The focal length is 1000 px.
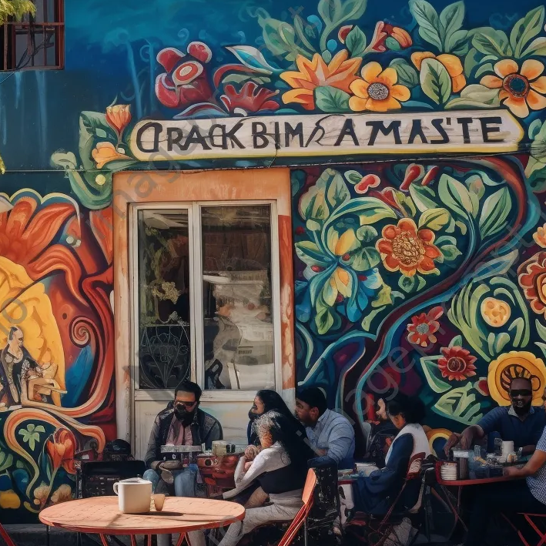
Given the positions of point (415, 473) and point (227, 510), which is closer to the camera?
point (227, 510)

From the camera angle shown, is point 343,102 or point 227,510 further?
point 343,102

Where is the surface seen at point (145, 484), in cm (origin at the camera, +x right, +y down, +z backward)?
(-72, 118, -555)

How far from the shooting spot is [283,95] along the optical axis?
920 centimetres

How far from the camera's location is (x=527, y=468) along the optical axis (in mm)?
7586

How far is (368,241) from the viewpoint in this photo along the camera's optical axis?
910cm

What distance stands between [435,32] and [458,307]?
98.1 inches

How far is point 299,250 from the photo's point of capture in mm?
9139

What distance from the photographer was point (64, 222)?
30.5 feet

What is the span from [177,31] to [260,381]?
332 centimetres

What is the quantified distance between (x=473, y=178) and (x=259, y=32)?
7.73 feet

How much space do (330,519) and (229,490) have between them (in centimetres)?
85

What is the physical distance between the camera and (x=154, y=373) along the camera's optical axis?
9.28 meters

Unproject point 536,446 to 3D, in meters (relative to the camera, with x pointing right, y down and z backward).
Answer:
(2.06, 1.36, -7.85)

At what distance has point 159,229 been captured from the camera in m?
9.43

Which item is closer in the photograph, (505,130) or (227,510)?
(227,510)

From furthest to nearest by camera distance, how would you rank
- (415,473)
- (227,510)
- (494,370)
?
1. (494,370)
2. (415,473)
3. (227,510)

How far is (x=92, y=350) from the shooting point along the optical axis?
9176 millimetres

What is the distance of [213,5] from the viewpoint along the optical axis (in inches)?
368

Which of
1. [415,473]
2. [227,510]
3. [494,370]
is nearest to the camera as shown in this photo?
[227,510]

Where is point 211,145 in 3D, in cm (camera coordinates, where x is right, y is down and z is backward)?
(-56, -116, -922)

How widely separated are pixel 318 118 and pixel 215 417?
288 cm

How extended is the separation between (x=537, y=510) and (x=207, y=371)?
3212mm
